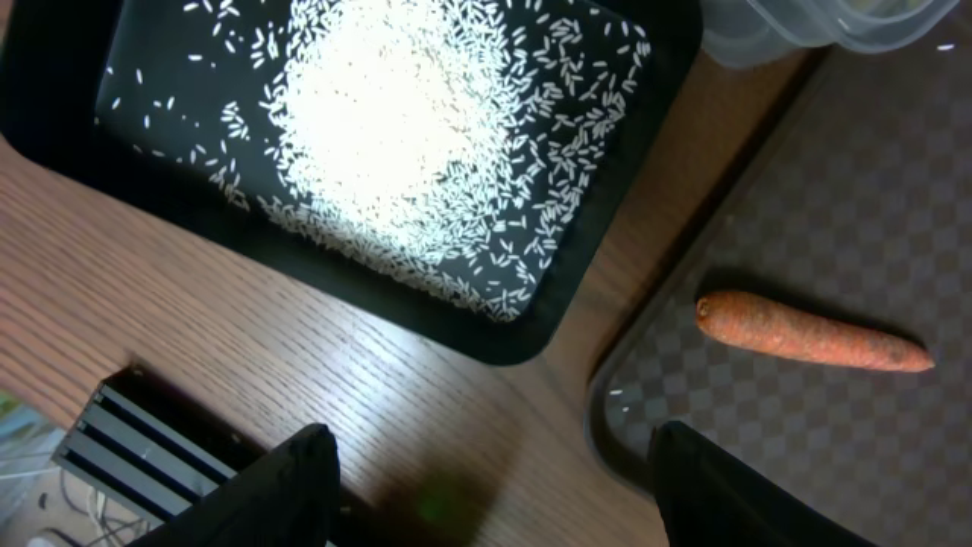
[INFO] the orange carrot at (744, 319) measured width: 23 mm
